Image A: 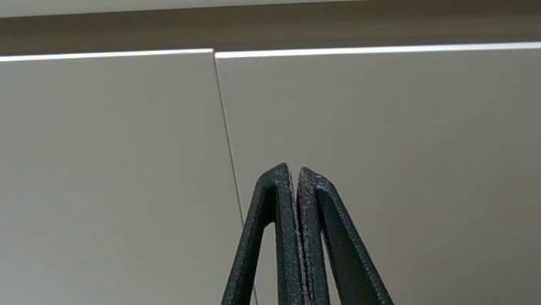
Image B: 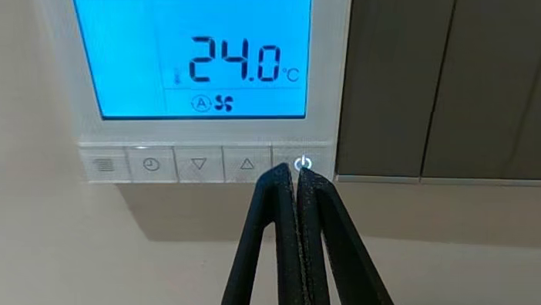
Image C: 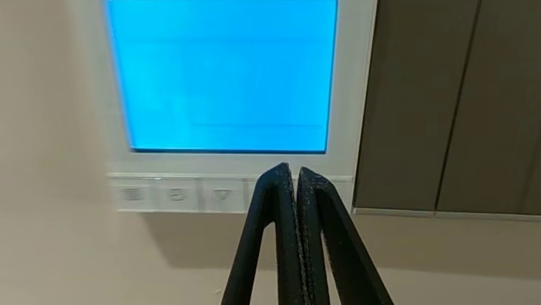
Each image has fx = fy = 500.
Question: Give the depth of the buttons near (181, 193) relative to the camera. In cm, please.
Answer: 17.8

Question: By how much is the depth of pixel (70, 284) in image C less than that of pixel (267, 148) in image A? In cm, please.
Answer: 10.5

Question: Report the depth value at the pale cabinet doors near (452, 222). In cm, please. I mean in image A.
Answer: 36.5

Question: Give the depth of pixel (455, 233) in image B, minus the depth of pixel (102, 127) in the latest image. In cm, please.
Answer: 4.7

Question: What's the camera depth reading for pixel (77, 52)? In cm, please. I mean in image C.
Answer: 17.0

